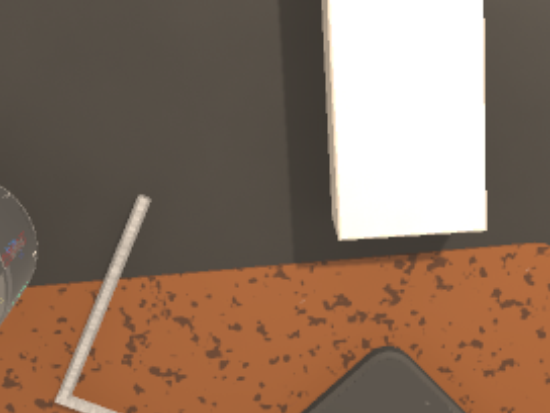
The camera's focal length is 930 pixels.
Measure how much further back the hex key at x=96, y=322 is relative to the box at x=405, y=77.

45 mm

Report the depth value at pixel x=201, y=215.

331 mm

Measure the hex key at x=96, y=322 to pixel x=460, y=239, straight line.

133 mm

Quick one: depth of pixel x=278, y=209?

331 mm

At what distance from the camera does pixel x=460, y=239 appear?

335 mm

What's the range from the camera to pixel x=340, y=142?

295 mm

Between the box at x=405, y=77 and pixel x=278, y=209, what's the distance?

70 mm

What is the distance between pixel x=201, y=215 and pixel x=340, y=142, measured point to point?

63 mm

